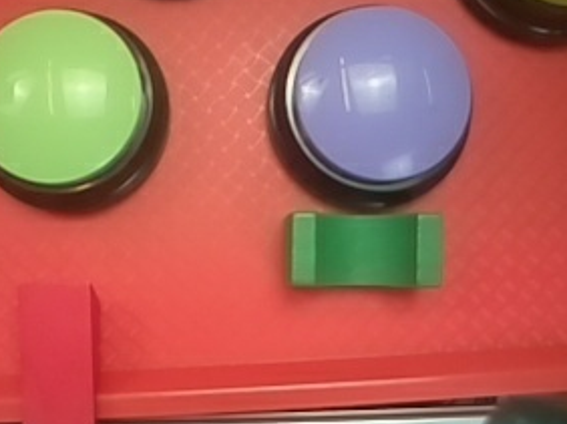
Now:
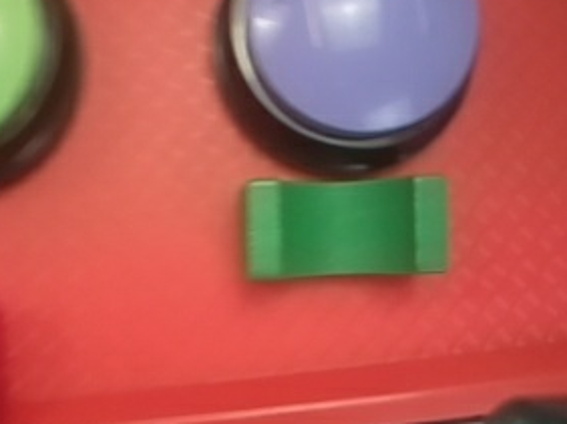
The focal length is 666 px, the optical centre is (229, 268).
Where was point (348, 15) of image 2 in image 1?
[373, 87]
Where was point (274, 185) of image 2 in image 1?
[311, 217]
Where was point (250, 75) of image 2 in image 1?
[295, 130]
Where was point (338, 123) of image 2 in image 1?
[361, 172]
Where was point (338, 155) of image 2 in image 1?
[362, 195]
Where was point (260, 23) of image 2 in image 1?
[305, 90]
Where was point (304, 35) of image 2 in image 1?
[339, 100]
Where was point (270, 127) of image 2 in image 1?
[310, 171]
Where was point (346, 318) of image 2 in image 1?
[363, 319]
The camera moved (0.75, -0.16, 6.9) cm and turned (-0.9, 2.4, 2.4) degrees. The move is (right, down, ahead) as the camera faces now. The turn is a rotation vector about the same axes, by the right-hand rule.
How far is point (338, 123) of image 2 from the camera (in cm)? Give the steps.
In image 1: (361, 172)
Lens distortion: small
Corrected for the turn = (361, 172) rotated by (0.9, -2.4, -2.4) degrees = (328, 157)
Shift in y = 157 - 123 = 34 px
Pixels from centre = 157 - 268 = -111 px
Depth = (focal length * move down - pixels from centre * move ahead) / shift = (666 * (-0.16) - (-111) * 6.9) / 34 = (-106.56 - (-765.9)) / 34 = 659.34 / 34 = 19.4 cm
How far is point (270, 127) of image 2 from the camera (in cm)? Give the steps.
In image 1: (310, 171)
Lens distortion: small
Corrected for the turn = (310, 171) rotated by (0.9, -2.4, -2.4) degrees = (278, 158)
Shift in y = 158 - 127 = 31 px
Pixels from centre = 158 - 268 = -110 px
Depth = (focal length * move down - pixels from centre * move ahead) / shift = (666 * (-0.16) - (-110) * 6.9) / 31 = (-106.56 - (-759)) / 31 = 652.44 / 31 = 21.0 cm
